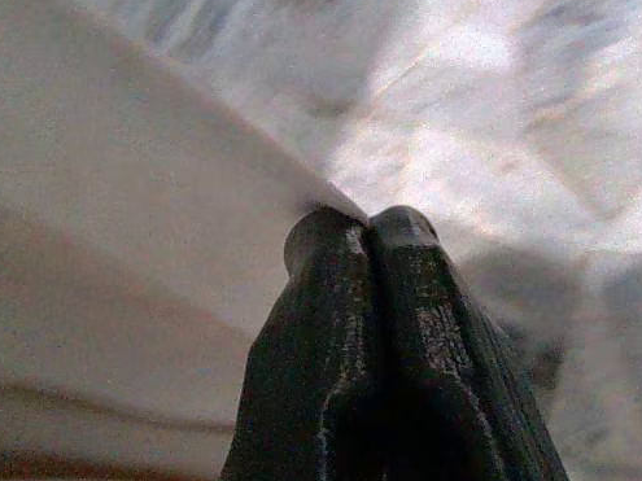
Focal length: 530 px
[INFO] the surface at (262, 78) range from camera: 95.4 cm
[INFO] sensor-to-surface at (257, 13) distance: 102.8 cm
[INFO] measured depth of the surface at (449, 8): 88.0 cm
